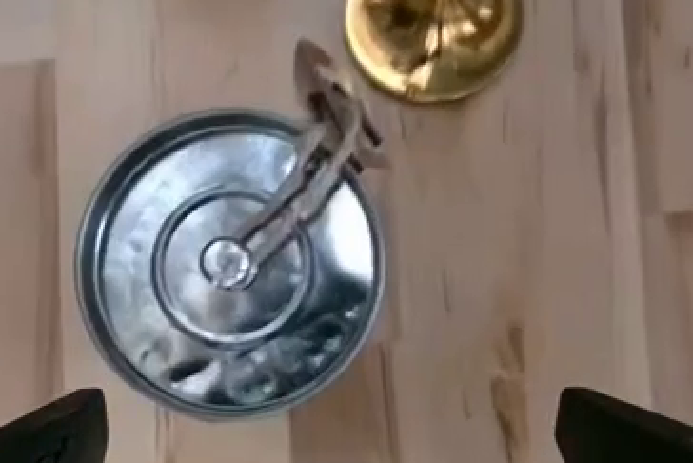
Relative to the jaws and in their own frame, the gold holder seen at (433, 10) is 43 millimeters right, 78 millimeters up and 151 millimeters forward.
For the fingers to line up with the silver tin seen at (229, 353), the hand should shift 24 millimeters left.
To be level with the silver tin, the gripper must still advance 40 millimeters.
